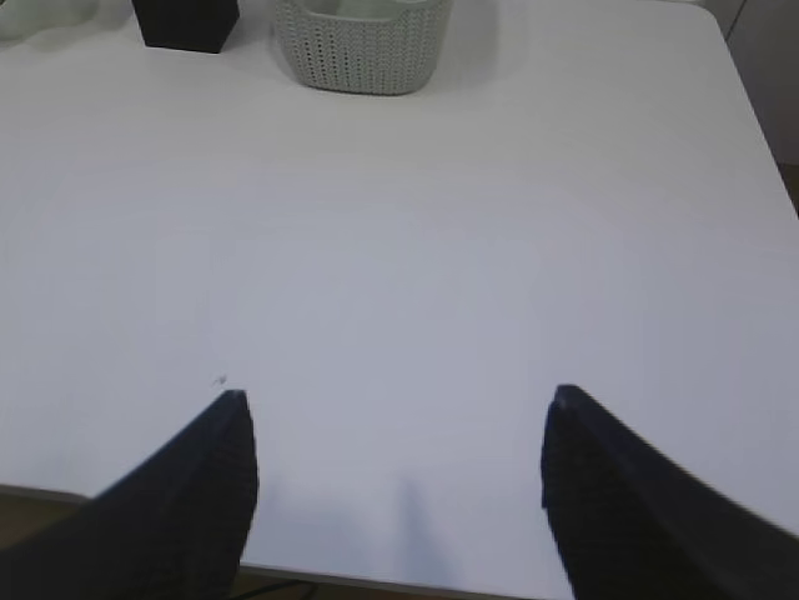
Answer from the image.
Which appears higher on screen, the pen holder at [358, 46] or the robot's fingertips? the pen holder at [358, 46]
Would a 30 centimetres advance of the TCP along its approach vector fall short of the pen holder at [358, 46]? yes
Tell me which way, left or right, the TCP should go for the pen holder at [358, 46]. left
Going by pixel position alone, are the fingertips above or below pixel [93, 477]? above
